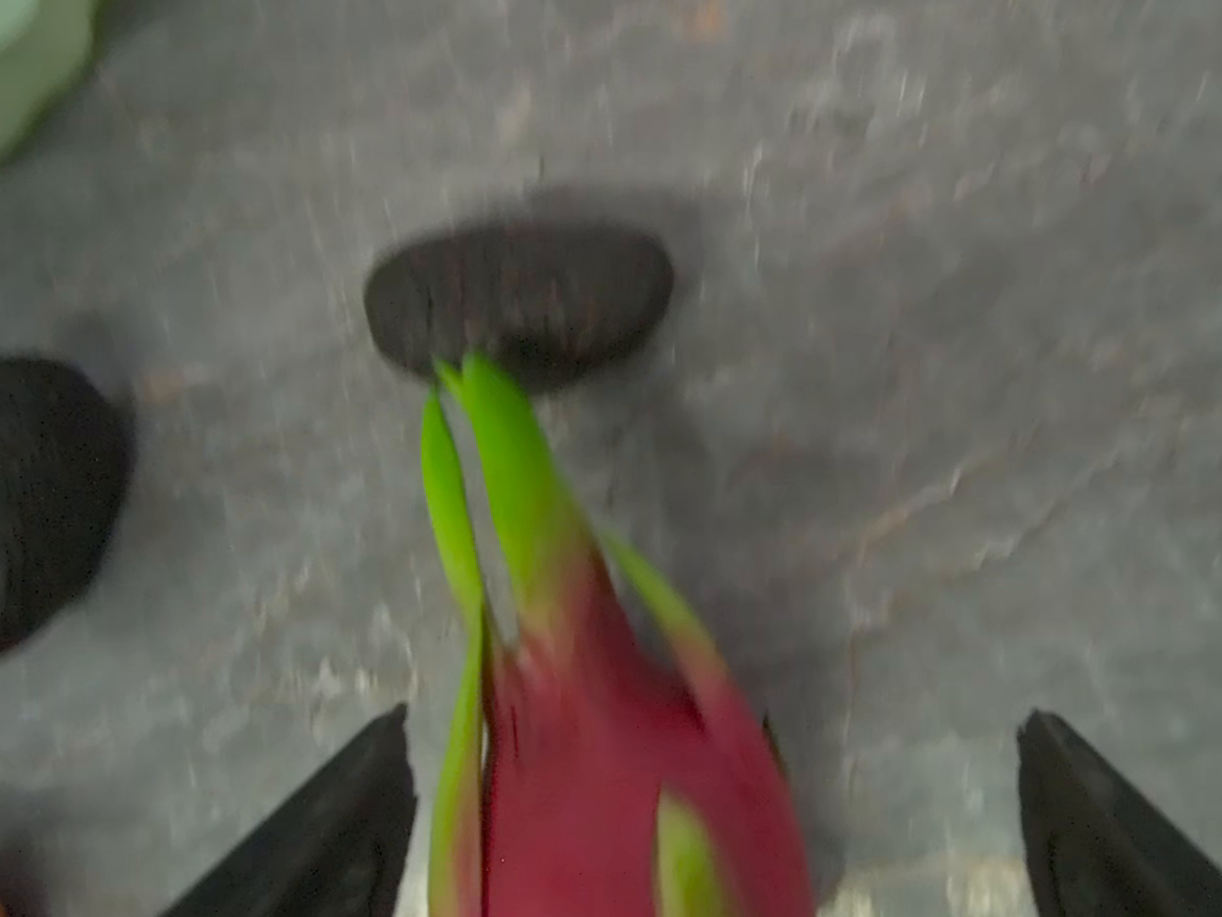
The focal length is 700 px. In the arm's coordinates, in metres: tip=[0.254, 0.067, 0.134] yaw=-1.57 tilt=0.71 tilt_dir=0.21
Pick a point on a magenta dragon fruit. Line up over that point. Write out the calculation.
Magenta dragon fruit: at (624, 825)
Going straight down, the gripper lands at: (773, 628)
Offset right in the picture ~ -0.024 m
Offset up in the picture ~ -0.026 m
Picture right, in the arm's axes = (cos(yaw), sin(yaw)) = (cos(-1.57), sin(-1.57)) = (0.001, -1.000)
Picture up, in the arm's axes = (-sin(yaw), cos(yaw)) = (1.000, 0.001)
Move = offset right * picture right + offset up * picture up = -0.024 * (0.001, -1.000) + (-0.026) * (1.000, 0.001) = (-0.026, 0.024) m
Target = tip + move = (0.254, 0.067) + (-0.026, 0.024) = (0.228, 0.091) m
Distance to move = sqrt((-0.026)**2 + 0.024**2) = 0.035 m
Lined up before the move (within 0.02 m)? 0.035 >= 0.02, so no
